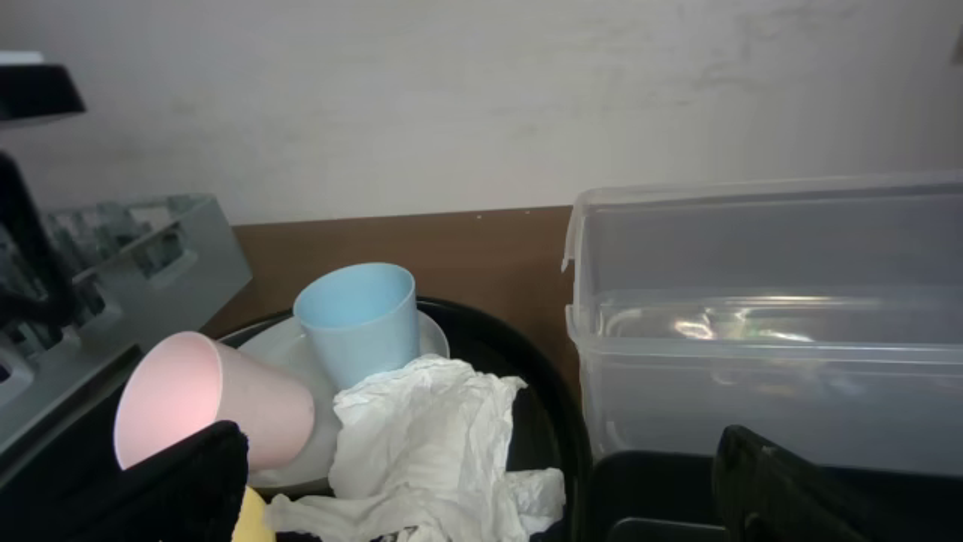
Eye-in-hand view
Q: If the pink cup located at (202, 371) were spun around to face directly toward the blue cup located at (355, 307), which side of the picture would it be facing, right or left?
A: Right.
Q: Cutting a strip off one side of this photo to lose the pink cup located at (202, 371) but keep the blue cup located at (355, 307), which side should I cut, left or right?
A: Left.
Q: With 12 o'clock as straight ahead, which is closer to the direction of the plate located at (279, 345) for a viewer in front of the camera looking back at it: 9 o'clock or 3 o'clock?
A: 3 o'clock.
